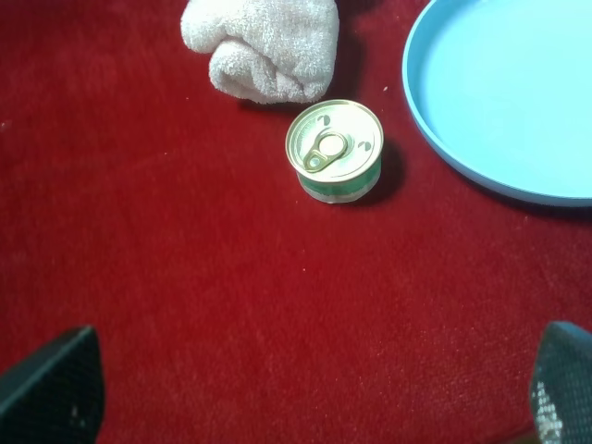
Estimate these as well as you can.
(1) Teleop here, how wide is the small tin can so I can set the jaws? [inches] Digits only.
Solution: 2.5
(2) How far does the camera sit from the towel? [inches] Digits only.
Solution: 15.0
